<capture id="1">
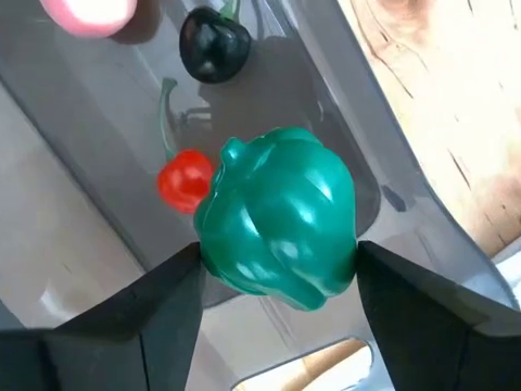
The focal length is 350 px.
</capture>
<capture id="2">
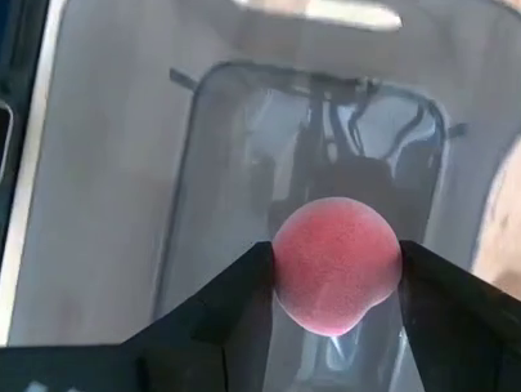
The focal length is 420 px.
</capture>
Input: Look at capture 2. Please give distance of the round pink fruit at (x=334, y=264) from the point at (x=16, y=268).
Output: Roughly 20.2 centimeters in a straight line.
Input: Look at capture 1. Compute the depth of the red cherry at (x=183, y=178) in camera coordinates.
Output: I'd estimate 14.6 centimeters.
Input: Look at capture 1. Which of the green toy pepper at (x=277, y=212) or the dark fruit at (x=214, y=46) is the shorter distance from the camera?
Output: The green toy pepper is closer.
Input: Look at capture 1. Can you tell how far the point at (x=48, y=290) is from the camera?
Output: About 18.8 centimeters.
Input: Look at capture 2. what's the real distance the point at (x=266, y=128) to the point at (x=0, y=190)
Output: Close to 14.3 centimeters.
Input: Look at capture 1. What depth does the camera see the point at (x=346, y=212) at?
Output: Depth: 9.6 centimeters.
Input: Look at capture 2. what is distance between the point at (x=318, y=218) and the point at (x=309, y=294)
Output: The distance is about 1.9 centimeters.
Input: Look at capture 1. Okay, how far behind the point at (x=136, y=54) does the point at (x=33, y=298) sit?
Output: Looks like 4.8 centimeters.
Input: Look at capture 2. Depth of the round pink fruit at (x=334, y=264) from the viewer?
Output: It's roughly 9.8 centimeters from the lens.
